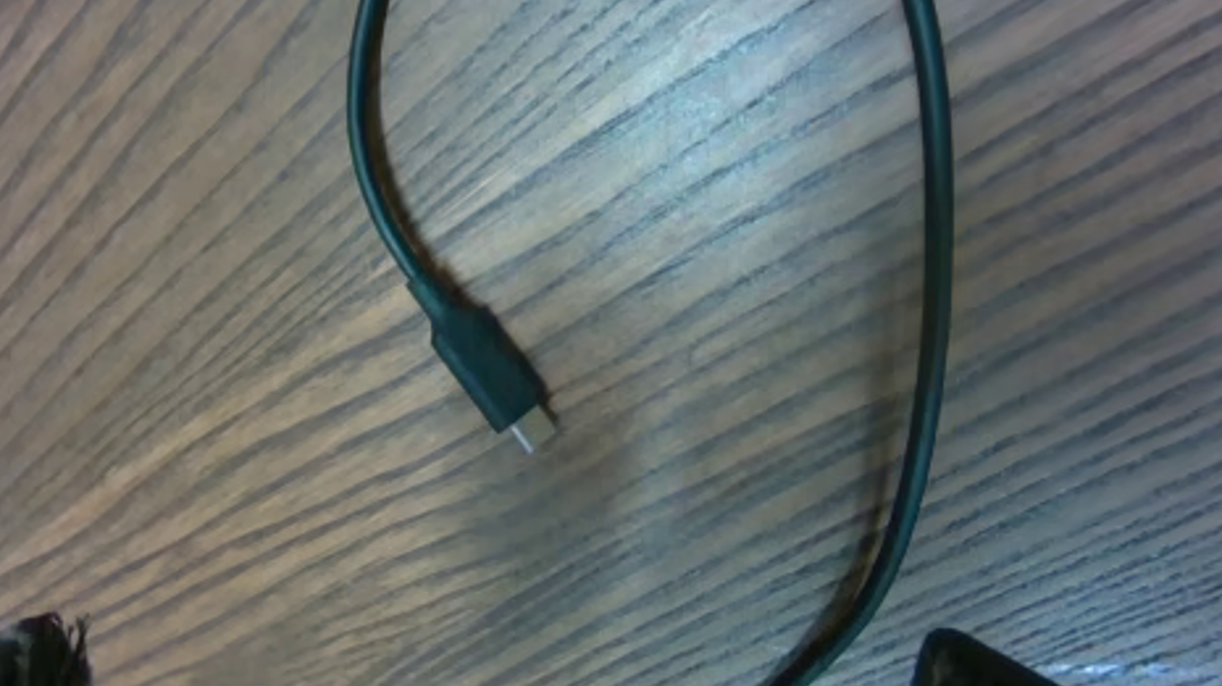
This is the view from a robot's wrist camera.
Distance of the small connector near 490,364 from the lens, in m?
0.169 meters
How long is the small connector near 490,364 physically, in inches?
1.5 inches
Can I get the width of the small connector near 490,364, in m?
0.013 meters
